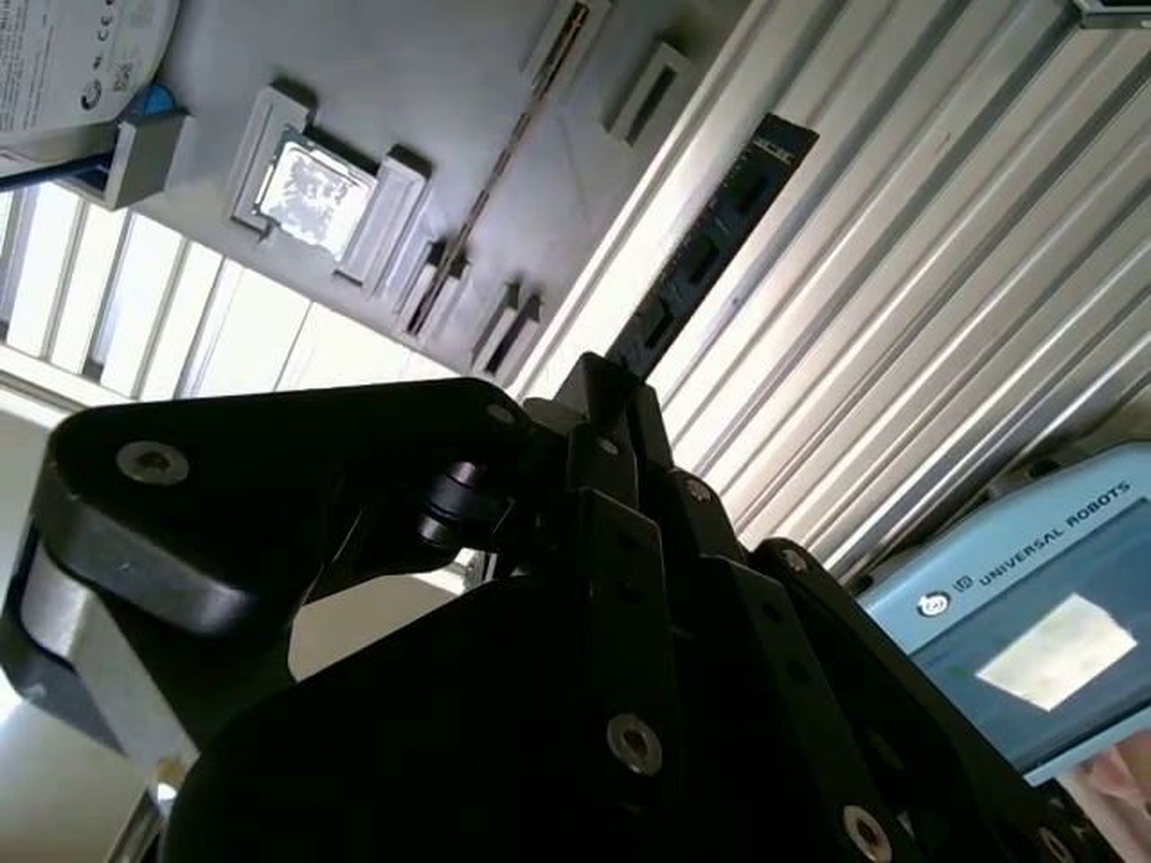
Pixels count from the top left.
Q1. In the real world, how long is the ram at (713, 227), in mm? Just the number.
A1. 58

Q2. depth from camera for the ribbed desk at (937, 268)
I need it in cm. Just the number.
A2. 31

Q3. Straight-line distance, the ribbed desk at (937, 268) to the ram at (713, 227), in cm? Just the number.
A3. 22

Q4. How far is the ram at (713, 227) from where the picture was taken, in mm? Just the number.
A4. 143

